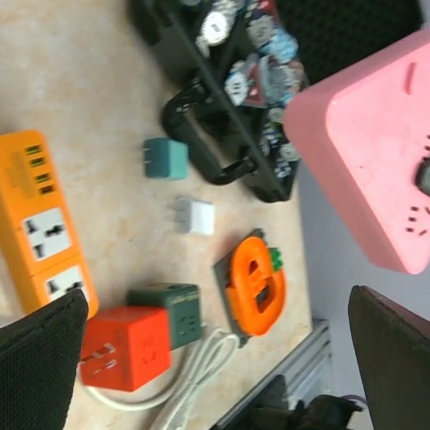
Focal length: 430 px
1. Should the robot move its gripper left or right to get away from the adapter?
right
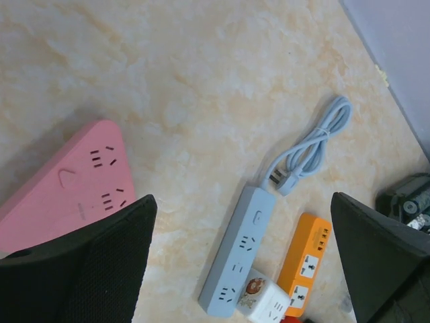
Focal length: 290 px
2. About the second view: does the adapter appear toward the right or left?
right
